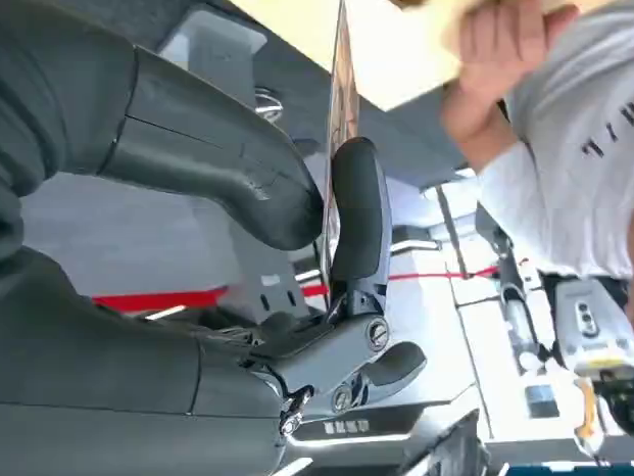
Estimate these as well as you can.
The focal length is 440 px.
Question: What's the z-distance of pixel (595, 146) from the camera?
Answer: ~689 mm

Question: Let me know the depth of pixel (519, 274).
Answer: ~1871 mm

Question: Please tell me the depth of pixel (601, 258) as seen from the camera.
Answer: ~695 mm

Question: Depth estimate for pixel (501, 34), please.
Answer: ~447 mm

